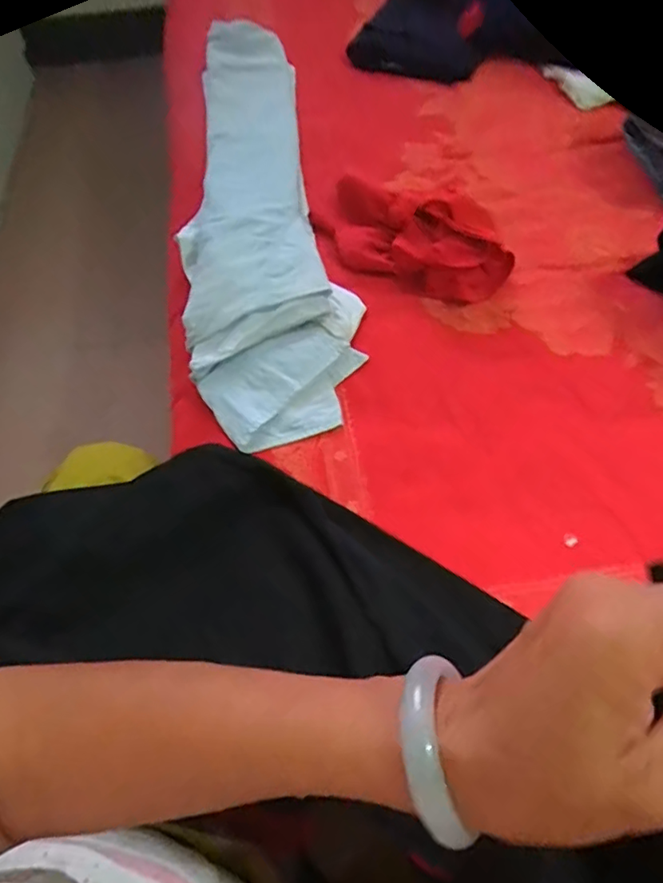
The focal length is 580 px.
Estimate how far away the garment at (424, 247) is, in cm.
60.1
